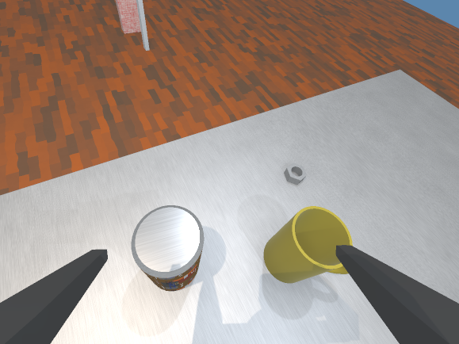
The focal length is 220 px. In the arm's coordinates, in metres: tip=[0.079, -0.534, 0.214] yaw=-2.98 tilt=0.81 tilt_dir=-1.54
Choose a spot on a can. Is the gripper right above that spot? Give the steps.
Can: at (169, 246)
Spot straight below the gripper: (200, 294)
Gap right in the picture ~ -0.035 m
Gap up in the picture ~ 0.027 m
Picture right, in the arm's axes = (cos(yaw), sin(yaw)) = (cos(-2.98), sin(-2.98)) = (-0.987, -0.161)
Picture up, in the arm's axes = (-sin(yaw), cos(yaw)) = (0.161, -0.987)
Move = gap right * picture right + gap up * picture up = -0.035 * (-0.987, -0.161) + 0.027 * (0.161, -0.987) = (0.039, -0.021) m
New position = tip + move = (0.079, -0.534) + (0.039, -0.021) = (0.118, -0.555) m
Distance to move = sqrt(0.039**2 + (-0.021)**2) = 0.044 m
Lined up (within 0.02 m)? 0.044 >= 0.02, so no
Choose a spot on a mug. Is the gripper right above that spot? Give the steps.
Mug: at (314, 241)
Spot straight below the gripper: (200, 294)
Gap right in the picture ~ 0.149 m
Gap up in the picture ~ 0.056 m
Picture right, in the arm's axes = (cos(yaw), sin(yaw)) = (cos(-2.98), sin(-2.98)) = (-0.987, -0.161)
Picture up, in the arm's axes = (-sin(yaw), cos(yaw)) = (0.161, -0.987)
Move = gap right * picture right + gap up * picture up = 0.149 * (-0.987, -0.161) + 0.056 * (0.161, -0.987) = (-0.138, -0.079) m
New position = tip + move = (0.079, -0.534) + (-0.138, -0.079) = (-0.059, -0.613) m
Distance to move = sqrt((-0.138)**2 + (-0.079)**2) = 0.159 m
Lined up (within 0.02 m)? 0.159 >= 0.02, so no
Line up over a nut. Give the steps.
Nut: at (296, 170)
Spot straight below the gripper: (200, 294)
Gap right in the picture ~ 0.169 m
Gap up in the picture ~ 0.192 m
Picture right, in the arm's axes = (cos(yaw), sin(yaw)) = (cos(-2.98), sin(-2.98)) = (-0.987, -0.161)
Picture up, in the arm's axes = (-sin(yaw), cos(yaw)) = (0.161, -0.987)
Move = gap right * picture right + gap up * picture up = 0.169 * (-0.987, -0.161) + 0.192 * (0.161, -0.987) = (-0.136, -0.217) m
New position = tip + move = (0.079, -0.534) + (-0.136, -0.217) = (-0.057, -0.751) m
Distance to move = sqrt((-0.136)**2 + (-0.217)**2) = 0.256 m
Already lined up (within 0.02 m)? 0.256 >= 0.02, so no
